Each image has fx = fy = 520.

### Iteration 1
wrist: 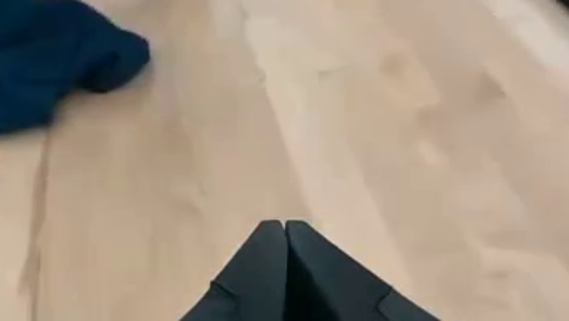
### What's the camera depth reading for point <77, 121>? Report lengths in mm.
429

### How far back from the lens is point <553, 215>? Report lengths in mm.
362


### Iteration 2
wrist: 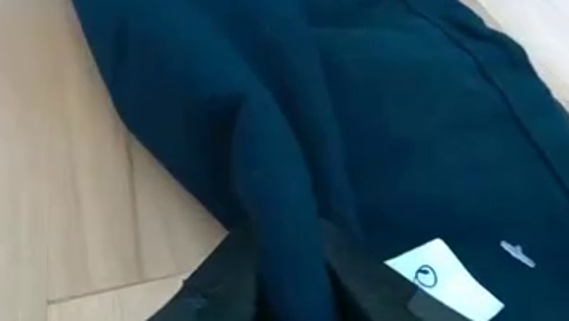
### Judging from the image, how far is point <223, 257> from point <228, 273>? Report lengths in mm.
6

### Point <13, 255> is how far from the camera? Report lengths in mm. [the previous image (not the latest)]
344

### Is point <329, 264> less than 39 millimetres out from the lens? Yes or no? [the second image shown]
No.


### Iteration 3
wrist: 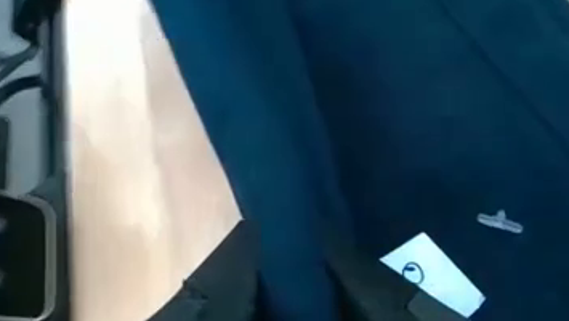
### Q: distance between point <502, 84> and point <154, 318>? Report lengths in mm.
89

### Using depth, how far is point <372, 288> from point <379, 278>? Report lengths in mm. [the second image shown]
4

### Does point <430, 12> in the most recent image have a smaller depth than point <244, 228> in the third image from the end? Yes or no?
Yes.

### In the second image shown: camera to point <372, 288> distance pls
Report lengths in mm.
76

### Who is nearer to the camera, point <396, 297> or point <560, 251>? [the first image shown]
point <396, 297>

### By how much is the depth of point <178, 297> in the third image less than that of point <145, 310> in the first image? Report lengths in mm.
250

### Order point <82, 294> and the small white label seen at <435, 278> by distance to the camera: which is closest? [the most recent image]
small white label seen at <435, 278>

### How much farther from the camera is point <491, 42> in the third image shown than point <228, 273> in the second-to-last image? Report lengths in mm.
41

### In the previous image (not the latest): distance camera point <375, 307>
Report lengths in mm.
70

